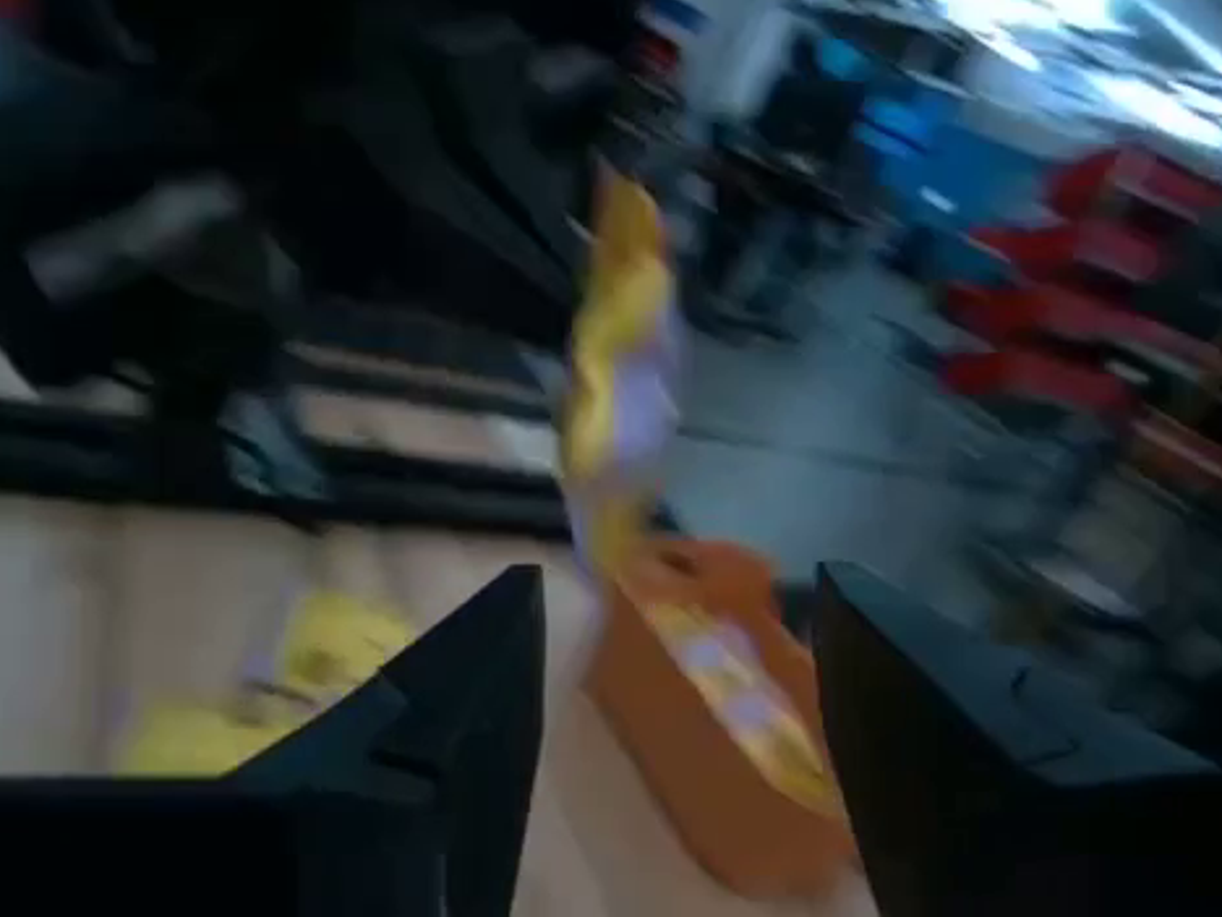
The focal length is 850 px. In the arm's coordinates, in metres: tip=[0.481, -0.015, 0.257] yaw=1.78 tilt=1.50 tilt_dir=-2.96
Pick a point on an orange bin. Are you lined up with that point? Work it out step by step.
Orange bin: at (776, 850)
Going straight down, the gripper lands: below the image
Error right in the image ≈ 0.175 m
Error up in the image ≈ 0.193 m
Image right, in the arm's axes = (cos(yaw), sin(yaw)) = (cos(1.78), sin(1.78)) = (-0.208, 0.978)
Image up, in the arm's axes = (-sin(yaw), cos(yaw)) = (-0.978, -0.208)
Move = error right * image right + error up * image up = 0.175 * (-0.208, 0.978) + 0.193 * (-0.978, -0.208) = (-0.225, 0.131) m
Target = tip + move = (0.481, -0.015) + (-0.225, 0.131) = (0.256, 0.116) m
Length of the move = sqrt((-0.225)^2 + 0.131^2) = 0.260 m
Lined up (within 0.02 m)? 0.260 >= 0.02, so no
